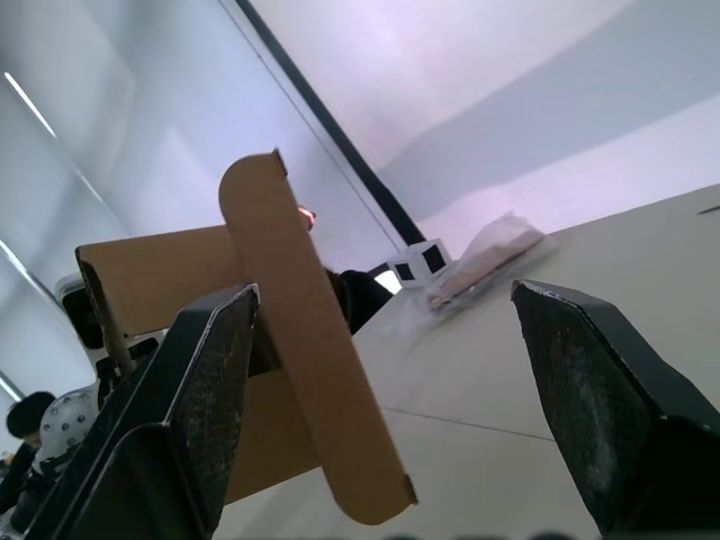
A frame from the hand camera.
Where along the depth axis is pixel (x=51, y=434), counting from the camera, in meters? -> 0.310 m
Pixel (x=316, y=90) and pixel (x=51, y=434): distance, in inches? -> 36.1 in
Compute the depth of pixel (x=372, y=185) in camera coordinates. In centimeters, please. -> 105.6 cm
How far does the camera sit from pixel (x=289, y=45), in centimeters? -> 103.4 cm
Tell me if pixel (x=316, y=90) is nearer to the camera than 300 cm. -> yes
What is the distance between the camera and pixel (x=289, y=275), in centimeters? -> 10.6 cm
